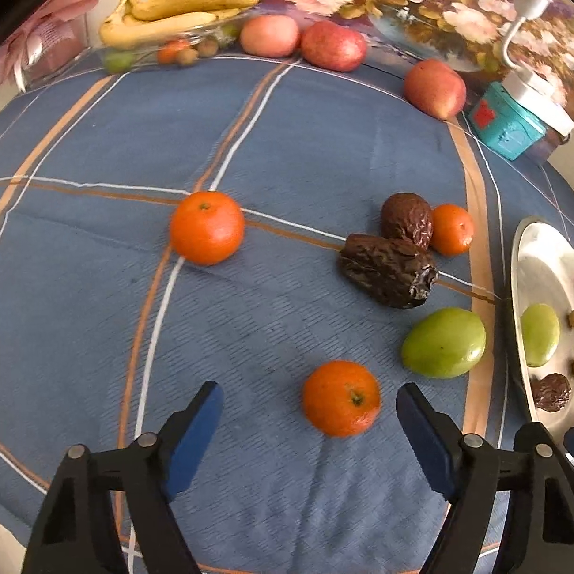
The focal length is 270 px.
<question>I'd like to know the width of the tangerine @ (341, 398). Round it. Reply in plain English.</question>
<answer>The width of the tangerine @ (341, 398) is 4 centimeters.</answer>
<question>Roughly how far is the green fruit @ (444, 342) from the tangerine @ (341, 398) in the actual scene? Round it. Reply in plain English.</question>
<answer>In the real scene, the green fruit @ (444, 342) and the tangerine @ (341, 398) are separated by 6 centimeters, point to point.</answer>
